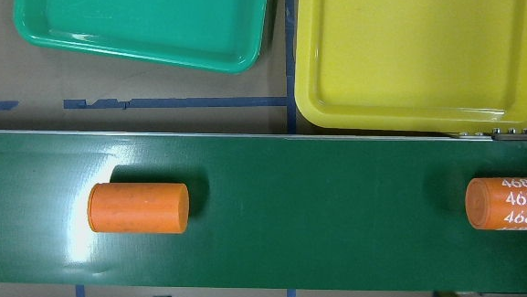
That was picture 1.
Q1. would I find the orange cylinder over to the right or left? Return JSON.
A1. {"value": "left"}

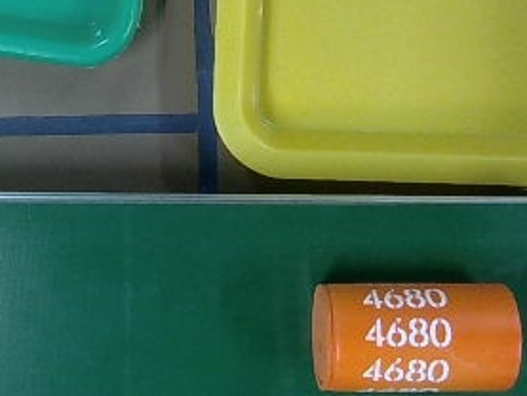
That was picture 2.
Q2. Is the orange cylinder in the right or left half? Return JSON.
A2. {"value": "right"}

